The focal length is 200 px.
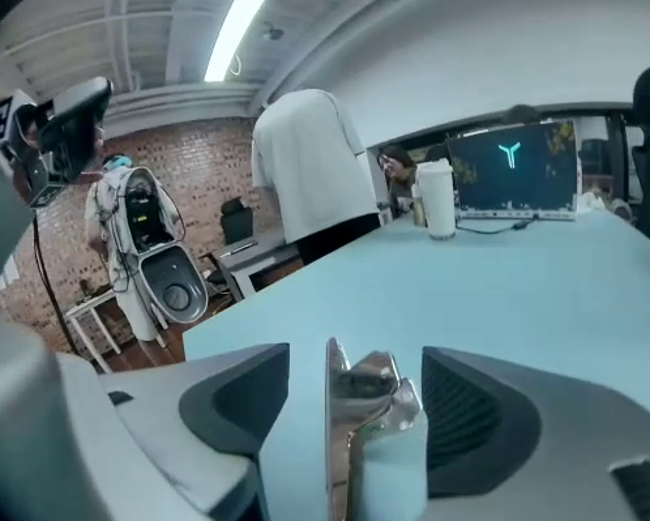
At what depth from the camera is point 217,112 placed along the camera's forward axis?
152.78 inches

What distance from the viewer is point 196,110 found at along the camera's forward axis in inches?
140.31

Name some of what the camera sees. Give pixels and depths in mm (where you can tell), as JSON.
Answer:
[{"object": "monitor", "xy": [510, 174]}, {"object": "white cup", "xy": [436, 197], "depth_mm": 520}]

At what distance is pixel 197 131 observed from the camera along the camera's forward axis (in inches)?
154.75

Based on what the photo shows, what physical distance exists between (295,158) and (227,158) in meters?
4.788

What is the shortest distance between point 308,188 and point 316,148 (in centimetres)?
20.2

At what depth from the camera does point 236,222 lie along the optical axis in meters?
4.129

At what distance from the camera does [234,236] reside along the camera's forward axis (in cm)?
417.1

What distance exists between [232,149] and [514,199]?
5.714 metres

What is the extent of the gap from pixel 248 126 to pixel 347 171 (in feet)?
17.436

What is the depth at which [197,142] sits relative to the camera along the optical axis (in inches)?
157.94

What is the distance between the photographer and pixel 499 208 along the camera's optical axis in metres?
0.555

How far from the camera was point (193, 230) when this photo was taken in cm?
431.9

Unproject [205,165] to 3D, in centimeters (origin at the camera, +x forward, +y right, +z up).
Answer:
(425.2, -296.4, 223.0)

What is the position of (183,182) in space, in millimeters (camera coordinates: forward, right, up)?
(4014, -3337, 1730)

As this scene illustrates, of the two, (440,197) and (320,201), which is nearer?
(440,197)
